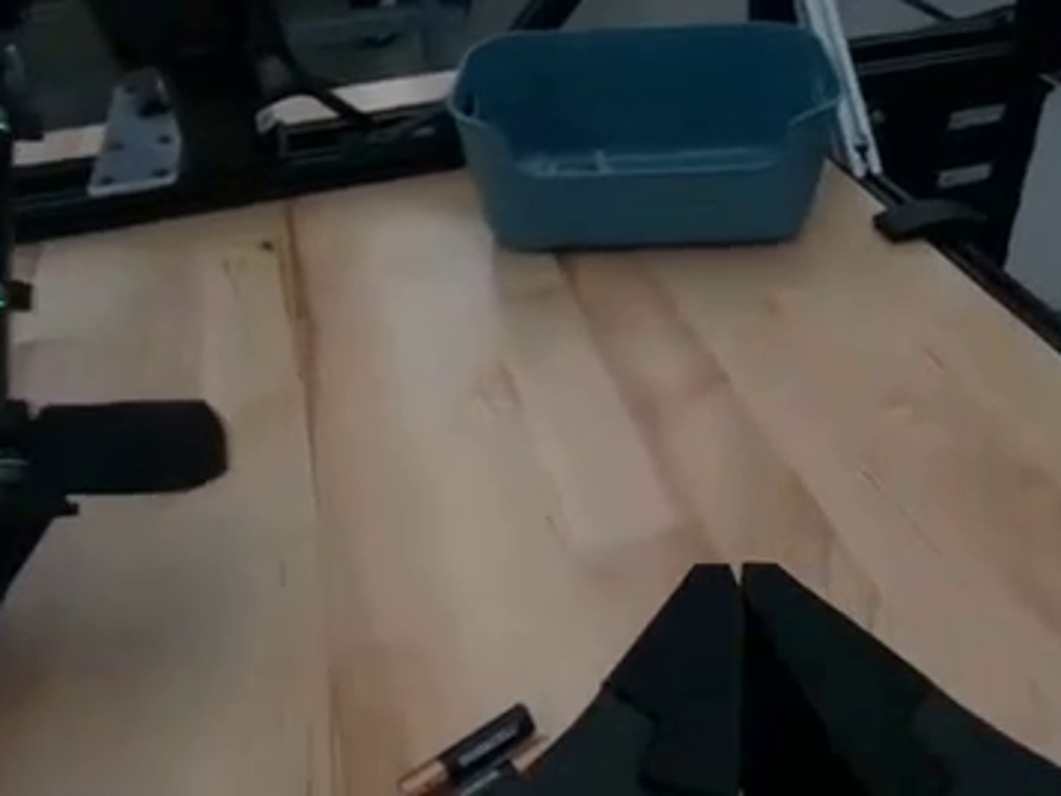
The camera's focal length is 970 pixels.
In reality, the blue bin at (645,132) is 188 mm wide.
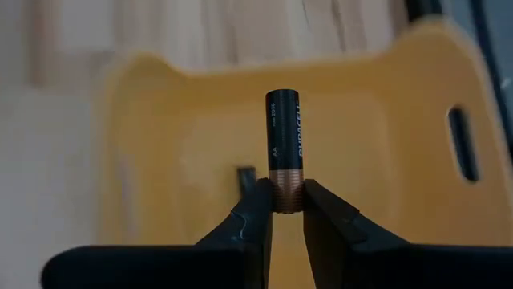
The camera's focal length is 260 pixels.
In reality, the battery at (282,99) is 13 mm wide.
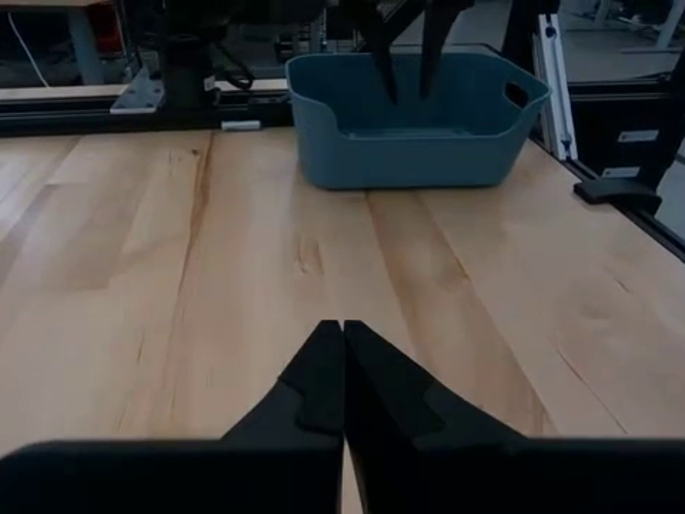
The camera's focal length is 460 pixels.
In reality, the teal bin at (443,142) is 186 mm wide.
